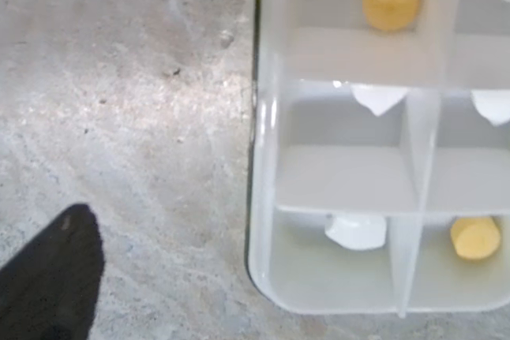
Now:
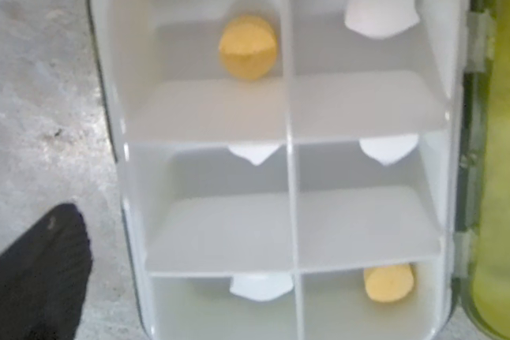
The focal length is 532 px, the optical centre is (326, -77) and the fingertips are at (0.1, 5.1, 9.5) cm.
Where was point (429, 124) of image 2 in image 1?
out of view
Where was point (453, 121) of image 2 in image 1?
out of view
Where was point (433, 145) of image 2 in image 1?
out of view
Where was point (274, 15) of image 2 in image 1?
out of view
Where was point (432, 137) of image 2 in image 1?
out of view
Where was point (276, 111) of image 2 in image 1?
[414, 62]
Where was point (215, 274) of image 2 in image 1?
[332, 212]
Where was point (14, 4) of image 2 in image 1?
out of view
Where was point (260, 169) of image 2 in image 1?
[378, 120]
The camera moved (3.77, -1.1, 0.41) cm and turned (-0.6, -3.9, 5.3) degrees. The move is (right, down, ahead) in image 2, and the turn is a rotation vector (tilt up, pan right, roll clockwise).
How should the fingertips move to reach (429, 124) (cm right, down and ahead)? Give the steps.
Match in image 1: out of view, so can't triangulate
Estimated depth ≈ 10.2 cm
Right of the camera ≈ 2.0 cm
Down from the camera ≈ 3.6 cm
From the fingertips = (right, down, depth) - fingertips = (2.0, 3.6, 10.2) - (0.1, 5.1, 9.5) = (1.9, -1.5, 0.7) cm
Would closing now pinch that exact spot? maybe
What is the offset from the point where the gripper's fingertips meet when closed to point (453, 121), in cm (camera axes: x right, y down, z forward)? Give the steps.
Match in image 1: out of view, so can't triangulate
Estimated depth ≈ 10.4 cm
Right of the camera ≈ 2.5 cm
Down from the camera ≈ 3.6 cm
From the fingertips = (right, down, depth) - fingertips = (2.5, 3.6, 10.4) - (0.1, 5.1, 9.5) = (2.4, -1.5, 0.9) cm
Would closing now pinch that exact spot? maybe
